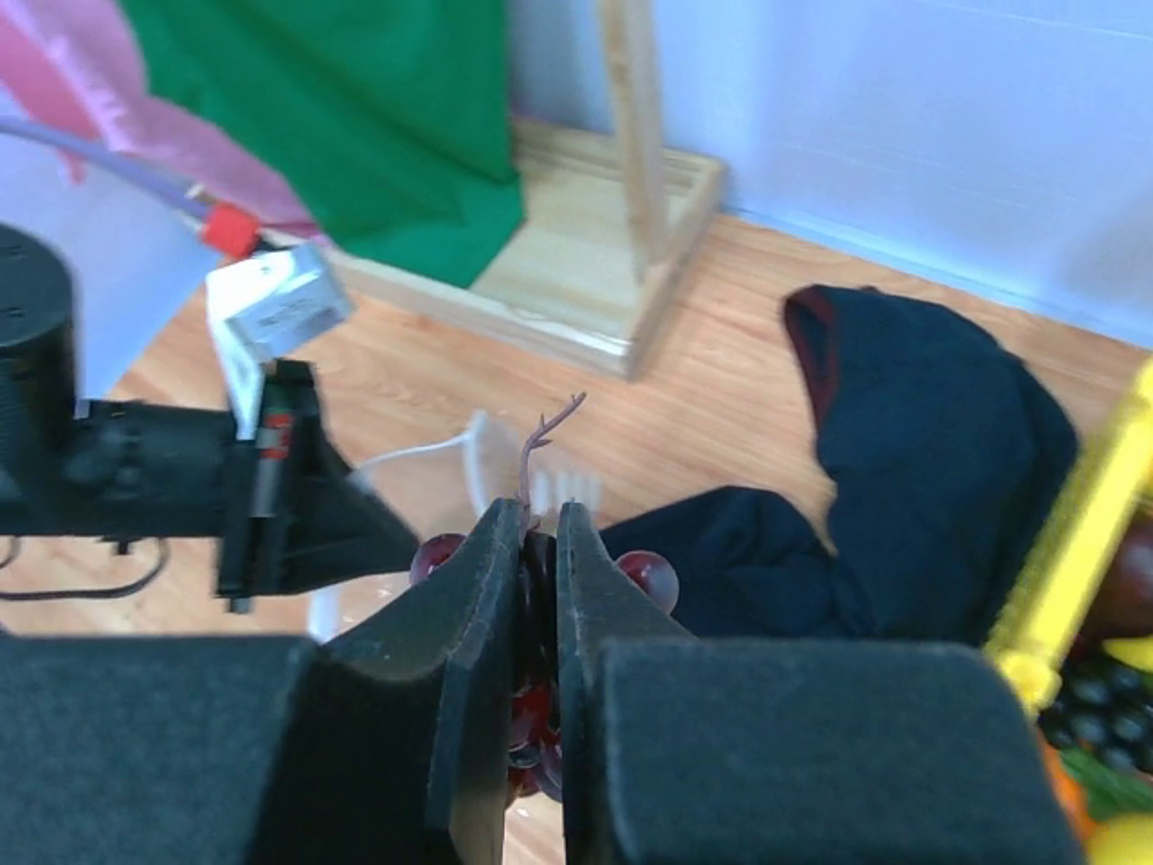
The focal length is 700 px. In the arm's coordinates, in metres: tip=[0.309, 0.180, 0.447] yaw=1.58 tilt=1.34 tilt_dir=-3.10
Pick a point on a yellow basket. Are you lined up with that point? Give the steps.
Yellow basket: at (1110, 478)
Spot straight below the gripper: (658, 712)
Offset right in the image ≈ 0.228 m
Offset up in the image ≈ 0.075 m
Image right, in the arm's axes = (cos(yaw), sin(yaw)) = (cos(1.58), sin(1.58)) = (-0.009, 1.000)
Image up, in the arm's axes = (-sin(yaw), cos(yaw)) = (-1.000, -0.009)
Move = offset right × image right + offset up × image up = 0.228 × (-0.009, 1.000) + 0.075 × (-1.000, -0.009) = (-0.077, 0.227) m
Goal = tip + move = (0.309, 0.180) + (-0.077, 0.227) = (0.232, 0.407) m
Length of the move = √((-0.077)² + 0.227²) = 0.240 m
Lined up (within 0.02 m)? 0.240 ≥ 0.02, so no
